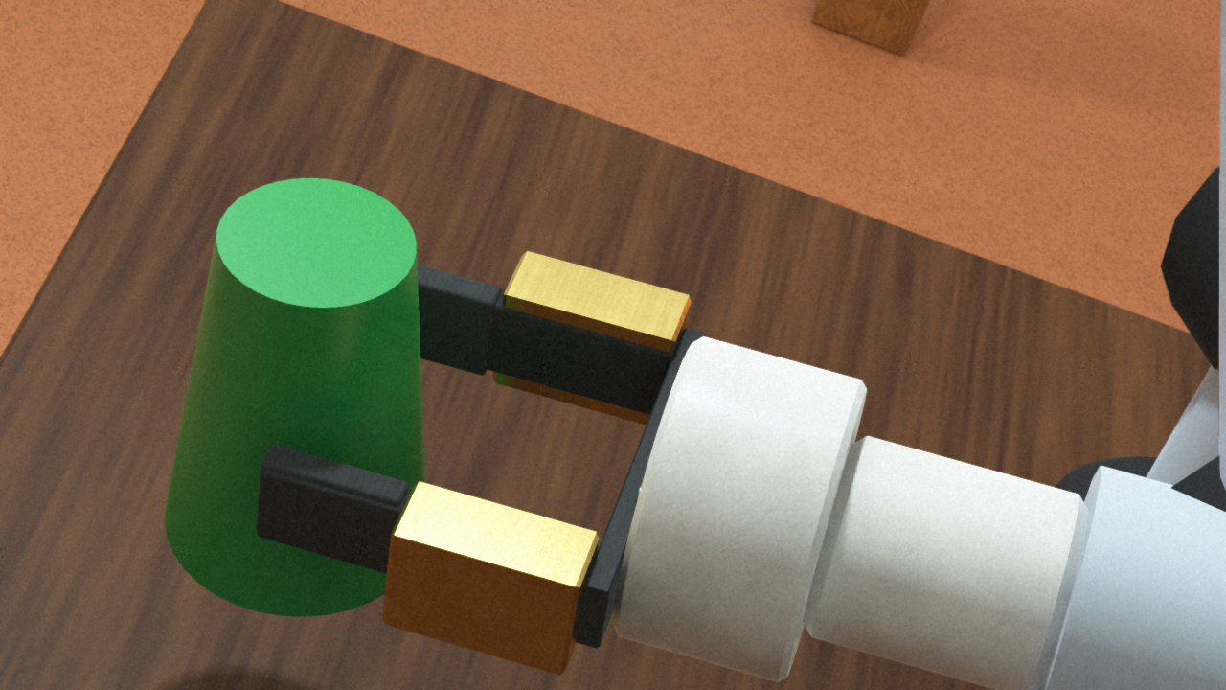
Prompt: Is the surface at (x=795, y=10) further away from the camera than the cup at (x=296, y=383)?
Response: yes

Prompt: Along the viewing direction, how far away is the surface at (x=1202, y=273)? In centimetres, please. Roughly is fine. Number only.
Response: 80

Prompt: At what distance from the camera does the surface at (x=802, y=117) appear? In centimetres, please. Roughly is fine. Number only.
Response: 220

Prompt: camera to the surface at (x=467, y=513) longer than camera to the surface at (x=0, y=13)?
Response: no

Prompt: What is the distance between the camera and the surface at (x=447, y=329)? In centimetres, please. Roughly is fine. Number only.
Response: 70

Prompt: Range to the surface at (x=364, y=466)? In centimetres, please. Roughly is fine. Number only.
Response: 67

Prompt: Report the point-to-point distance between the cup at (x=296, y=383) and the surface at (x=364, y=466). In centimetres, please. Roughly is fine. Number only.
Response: 3

